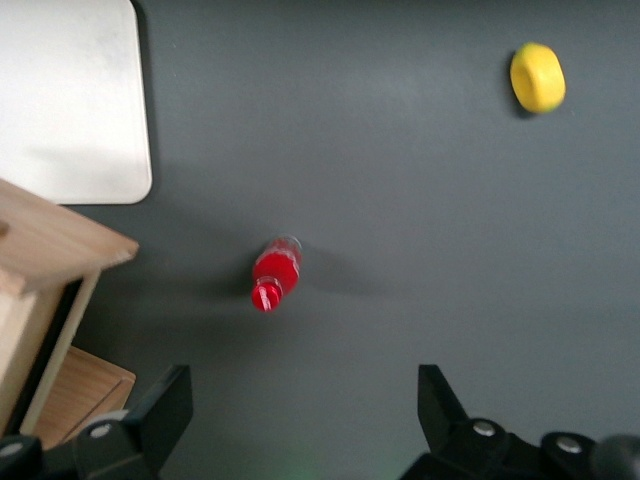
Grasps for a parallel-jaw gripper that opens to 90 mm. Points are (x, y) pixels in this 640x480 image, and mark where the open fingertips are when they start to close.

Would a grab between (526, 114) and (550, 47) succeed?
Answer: Yes

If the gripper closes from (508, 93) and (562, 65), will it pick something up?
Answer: Yes

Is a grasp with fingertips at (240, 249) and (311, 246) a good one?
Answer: No

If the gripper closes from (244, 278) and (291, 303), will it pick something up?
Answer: Yes

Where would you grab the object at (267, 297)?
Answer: [[247, 278], [293, 296]]

